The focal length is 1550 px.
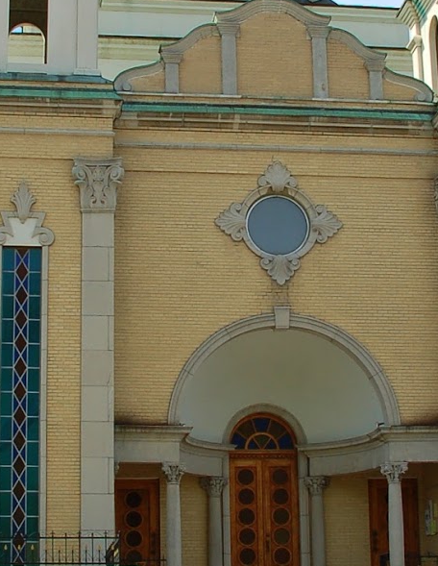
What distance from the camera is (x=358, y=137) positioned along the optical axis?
2510 centimetres

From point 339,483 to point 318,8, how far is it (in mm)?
10023

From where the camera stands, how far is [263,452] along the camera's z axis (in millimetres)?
26143

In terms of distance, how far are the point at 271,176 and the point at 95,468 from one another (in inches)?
216

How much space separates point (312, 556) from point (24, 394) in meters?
5.66

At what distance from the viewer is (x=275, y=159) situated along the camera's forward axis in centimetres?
2493

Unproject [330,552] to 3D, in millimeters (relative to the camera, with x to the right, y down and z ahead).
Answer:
(1813, 4320, 25439)

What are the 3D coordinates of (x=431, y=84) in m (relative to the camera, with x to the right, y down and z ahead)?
(3.71, -3.46, 26.81)

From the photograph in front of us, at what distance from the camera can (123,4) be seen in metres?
29.6

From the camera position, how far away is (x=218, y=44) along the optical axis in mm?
25339

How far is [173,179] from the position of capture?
24.7 meters

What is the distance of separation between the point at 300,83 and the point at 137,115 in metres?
2.78

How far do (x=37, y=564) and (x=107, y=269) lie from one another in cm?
436

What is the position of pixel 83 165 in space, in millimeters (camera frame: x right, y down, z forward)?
(-2060, -1778, 23658)

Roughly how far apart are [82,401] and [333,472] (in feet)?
15.9

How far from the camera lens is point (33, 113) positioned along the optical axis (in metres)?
23.8

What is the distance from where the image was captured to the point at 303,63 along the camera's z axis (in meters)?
25.4

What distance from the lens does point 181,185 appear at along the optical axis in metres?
24.7
